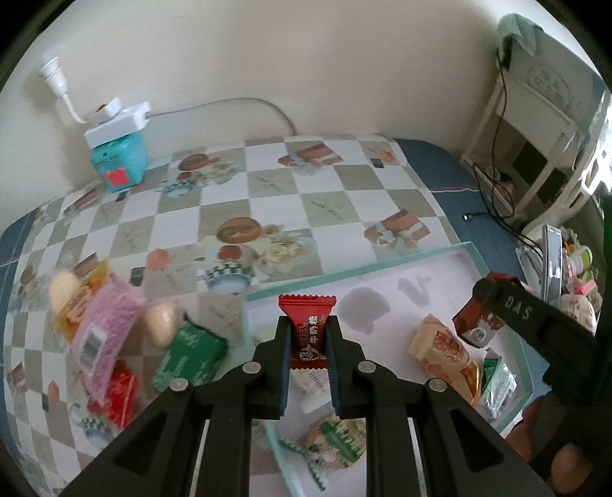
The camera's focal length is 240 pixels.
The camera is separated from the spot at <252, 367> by 7.3 centimetres.
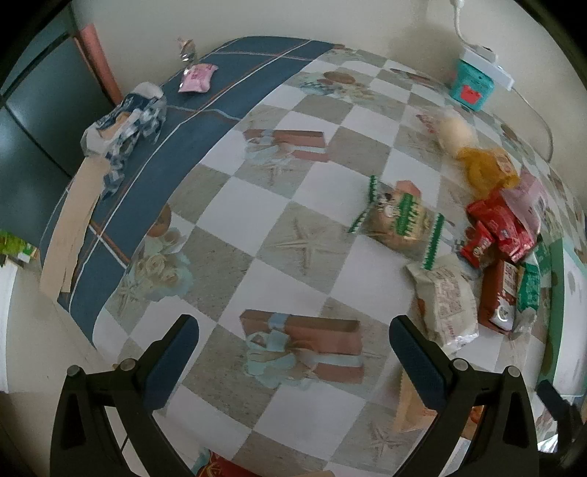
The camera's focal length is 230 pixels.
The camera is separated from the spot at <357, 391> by 14.1 centimetres.
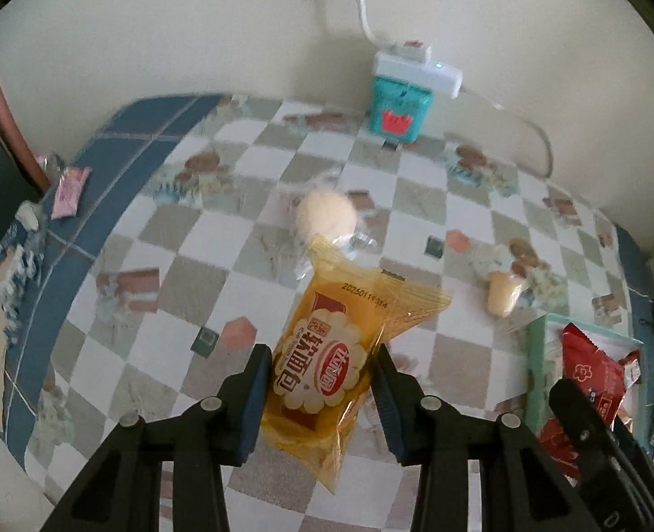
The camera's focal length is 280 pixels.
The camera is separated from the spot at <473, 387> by 21.1 centimetres.
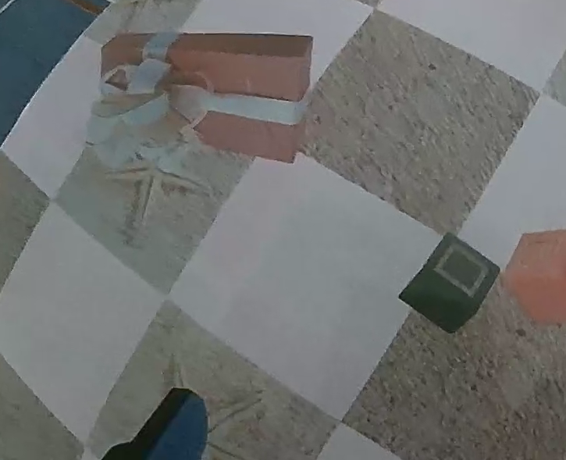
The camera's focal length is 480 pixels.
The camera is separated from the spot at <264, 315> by 14.0 centimetres.
